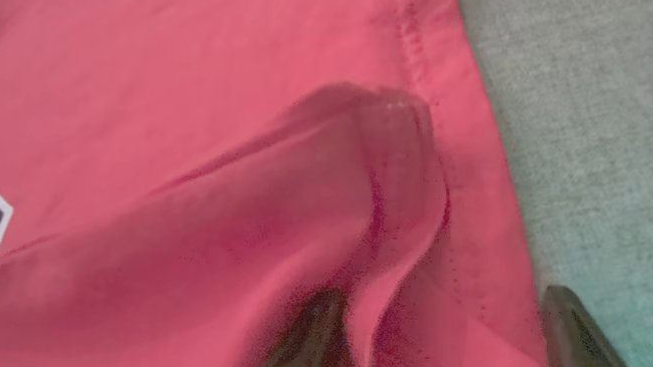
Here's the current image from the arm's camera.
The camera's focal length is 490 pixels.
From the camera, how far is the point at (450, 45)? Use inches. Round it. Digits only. 5
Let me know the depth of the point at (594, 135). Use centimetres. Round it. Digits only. 11
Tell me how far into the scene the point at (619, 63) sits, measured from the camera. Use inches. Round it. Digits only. 5
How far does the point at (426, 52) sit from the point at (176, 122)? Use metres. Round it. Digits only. 0.07
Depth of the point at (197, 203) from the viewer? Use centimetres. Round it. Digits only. 11
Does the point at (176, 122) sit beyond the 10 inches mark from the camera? No
